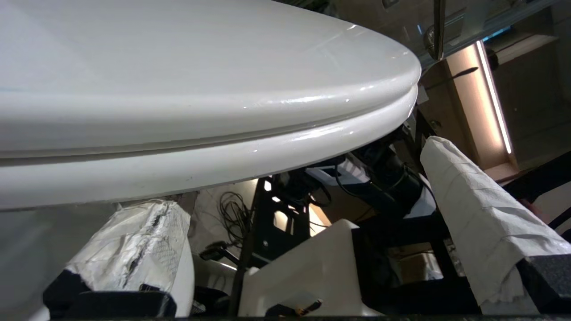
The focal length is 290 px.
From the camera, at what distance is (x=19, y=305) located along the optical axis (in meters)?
0.377

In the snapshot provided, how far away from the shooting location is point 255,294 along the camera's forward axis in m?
0.436
